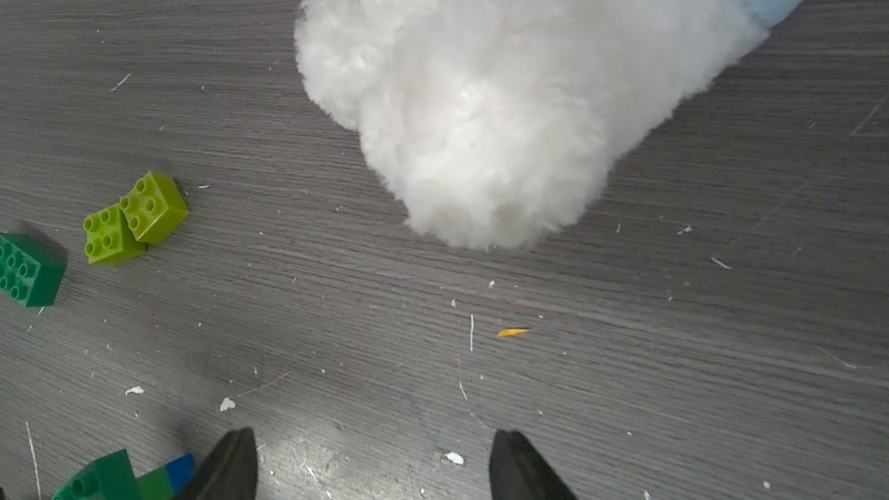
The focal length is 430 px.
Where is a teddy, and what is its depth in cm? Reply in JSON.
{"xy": [502, 65], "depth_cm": 8.6}
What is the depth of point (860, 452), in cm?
15.8
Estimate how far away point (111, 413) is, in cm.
29.1
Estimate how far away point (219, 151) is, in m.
0.290
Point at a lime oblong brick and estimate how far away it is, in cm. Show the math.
Location: (156, 208)
Edges: (133, 188), (174, 228)
Size in pixels = sqrt((174 - 133)^2 + (228 - 188)^2) = 57 px
Physical size: about 3.6 cm
Distance = focal length * physical size / size in pixels = 430 * 3.6 / 57 = 27.2 cm
